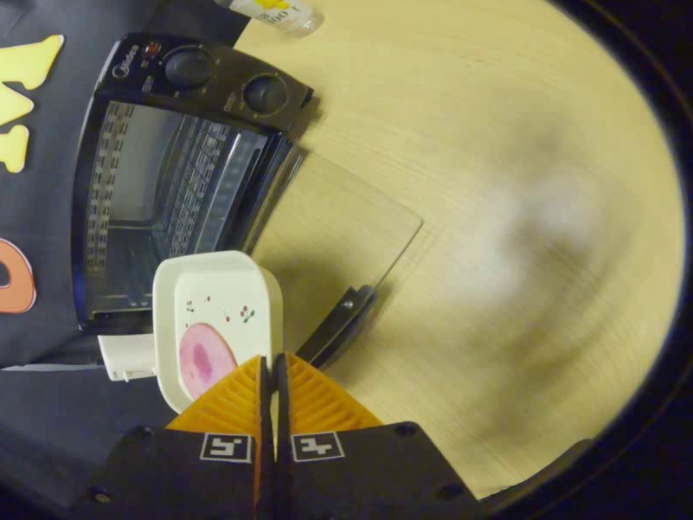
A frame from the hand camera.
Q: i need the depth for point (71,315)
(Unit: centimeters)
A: Maybe 45.3 centimeters.
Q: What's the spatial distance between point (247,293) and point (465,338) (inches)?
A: Close to 6.1 inches.
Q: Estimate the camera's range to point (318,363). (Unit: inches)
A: The camera is 8.0 inches from point (318,363).
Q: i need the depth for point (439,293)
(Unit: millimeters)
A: Depth: 193 millimeters.
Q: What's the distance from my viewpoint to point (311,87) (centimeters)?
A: About 24.9 centimeters from the camera.
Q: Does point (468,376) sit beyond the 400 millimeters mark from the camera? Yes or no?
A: no
